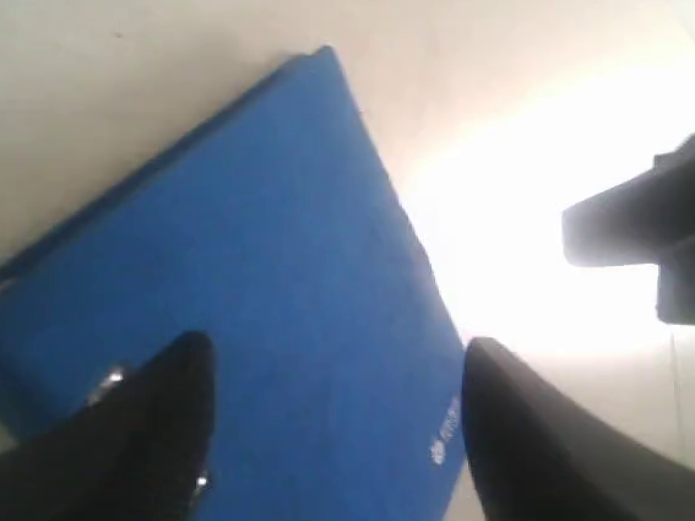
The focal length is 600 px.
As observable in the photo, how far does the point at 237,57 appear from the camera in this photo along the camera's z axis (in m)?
0.22

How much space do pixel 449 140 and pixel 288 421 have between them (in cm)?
19.7

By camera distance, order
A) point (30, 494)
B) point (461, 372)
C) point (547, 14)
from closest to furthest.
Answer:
point (30, 494), point (461, 372), point (547, 14)

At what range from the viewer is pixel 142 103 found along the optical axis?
190mm

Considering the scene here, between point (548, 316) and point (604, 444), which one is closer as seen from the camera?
point (604, 444)

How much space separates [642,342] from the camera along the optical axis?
594 mm

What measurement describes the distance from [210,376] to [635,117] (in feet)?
2.13

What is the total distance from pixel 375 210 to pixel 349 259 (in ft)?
0.09

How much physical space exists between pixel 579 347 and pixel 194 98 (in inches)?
13.96

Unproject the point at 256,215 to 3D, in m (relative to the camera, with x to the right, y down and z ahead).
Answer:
(-0.028, -0.014, 0.183)

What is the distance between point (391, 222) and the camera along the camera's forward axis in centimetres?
24.1

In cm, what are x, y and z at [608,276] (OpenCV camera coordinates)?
(22.6, 1.4, 52.3)

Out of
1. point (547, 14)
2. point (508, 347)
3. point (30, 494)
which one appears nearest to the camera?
point (30, 494)

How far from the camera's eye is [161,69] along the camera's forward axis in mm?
196

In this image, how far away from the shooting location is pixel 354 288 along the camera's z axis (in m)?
0.22

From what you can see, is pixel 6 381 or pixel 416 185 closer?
pixel 6 381

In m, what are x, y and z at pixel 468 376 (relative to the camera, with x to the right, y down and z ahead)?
(0.025, 0.023, 0.122)

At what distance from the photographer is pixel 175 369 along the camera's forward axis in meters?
0.10

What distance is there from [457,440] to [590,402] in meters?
0.25

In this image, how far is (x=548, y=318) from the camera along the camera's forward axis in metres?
0.41

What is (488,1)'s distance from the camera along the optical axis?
382 mm

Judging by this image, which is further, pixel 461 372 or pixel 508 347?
pixel 508 347

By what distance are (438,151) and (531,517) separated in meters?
0.25
